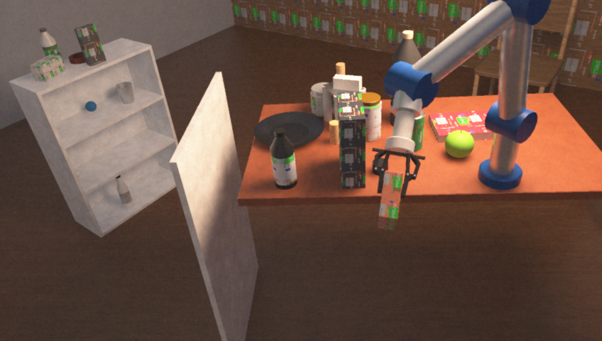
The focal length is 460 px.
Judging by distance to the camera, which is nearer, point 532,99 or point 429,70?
point 429,70

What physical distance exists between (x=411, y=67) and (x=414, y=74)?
3.4 centimetres

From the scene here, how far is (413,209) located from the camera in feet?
8.409

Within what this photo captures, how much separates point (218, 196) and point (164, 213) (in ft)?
3.957

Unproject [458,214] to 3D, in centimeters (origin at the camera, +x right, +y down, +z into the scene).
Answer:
(85.2, 23.5, 250.1)

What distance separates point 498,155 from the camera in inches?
47.80

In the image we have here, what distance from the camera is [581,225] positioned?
2360 mm

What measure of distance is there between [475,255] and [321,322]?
0.838 metres

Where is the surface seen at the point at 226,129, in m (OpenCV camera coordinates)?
(-0.282, -0.155, 1.764)

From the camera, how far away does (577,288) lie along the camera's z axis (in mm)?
2051

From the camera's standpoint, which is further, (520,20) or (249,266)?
(249,266)

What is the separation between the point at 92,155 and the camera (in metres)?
2.675

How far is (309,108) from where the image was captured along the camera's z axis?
5.613 ft

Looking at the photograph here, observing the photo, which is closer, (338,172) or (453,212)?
(338,172)

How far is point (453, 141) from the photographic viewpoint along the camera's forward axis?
4.401 feet

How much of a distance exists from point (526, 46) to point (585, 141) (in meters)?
0.566

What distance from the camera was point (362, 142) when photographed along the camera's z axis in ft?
3.973
